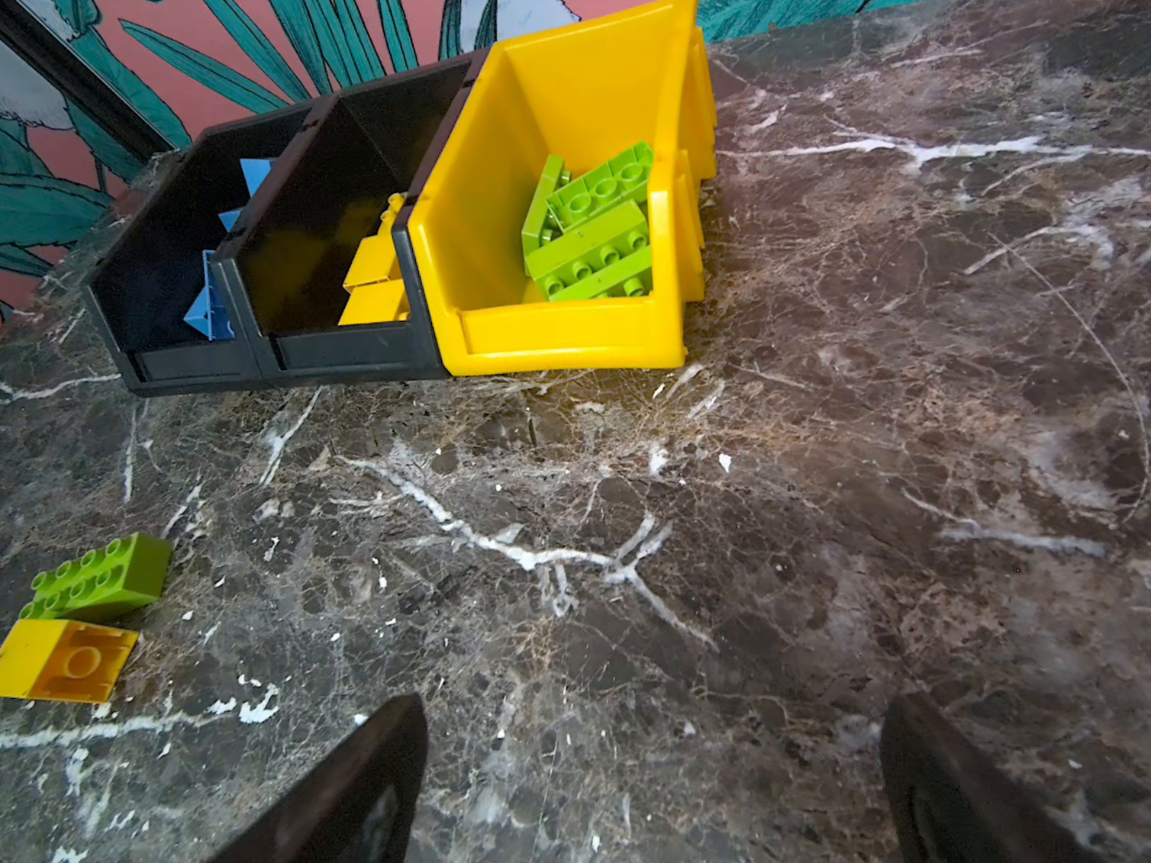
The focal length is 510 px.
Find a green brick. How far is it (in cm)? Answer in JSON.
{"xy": [627, 281], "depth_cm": 24.7}
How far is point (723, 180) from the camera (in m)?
0.306
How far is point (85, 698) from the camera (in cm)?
24.6
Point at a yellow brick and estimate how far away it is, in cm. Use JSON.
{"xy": [62, 658], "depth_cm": 23.9}
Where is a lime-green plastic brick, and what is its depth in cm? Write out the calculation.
Pixel: (108, 582)
Opposite edges: (85, 554), (109, 617)
Size in pixels = √((109 - 85)² + (617 - 554)²) = 67 px
Actual size ≈ 3.7 cm
Depth = focal length × actual size / size in pixels = 510 × 3.7 / 67 = 28.2 cm
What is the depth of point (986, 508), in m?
0.185
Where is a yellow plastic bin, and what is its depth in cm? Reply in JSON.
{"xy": [581, 90], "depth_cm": 29.8}
